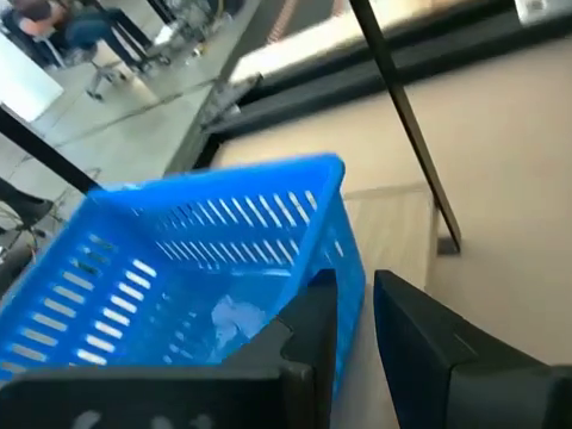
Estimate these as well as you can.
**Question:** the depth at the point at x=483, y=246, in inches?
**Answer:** Estimated at 6.7 inches.

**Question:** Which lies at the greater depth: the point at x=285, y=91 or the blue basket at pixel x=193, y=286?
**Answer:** That would be the point at x=285, y=91.

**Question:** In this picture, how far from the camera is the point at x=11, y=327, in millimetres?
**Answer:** The depth is 182 millimetres.

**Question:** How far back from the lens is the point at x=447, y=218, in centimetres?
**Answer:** The depth is 16.9 centimetres.

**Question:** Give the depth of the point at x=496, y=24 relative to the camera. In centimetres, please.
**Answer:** Approximately 23.9 centimetres.

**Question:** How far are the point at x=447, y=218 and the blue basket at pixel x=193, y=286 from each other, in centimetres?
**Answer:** About 14.5 centimetres apart.

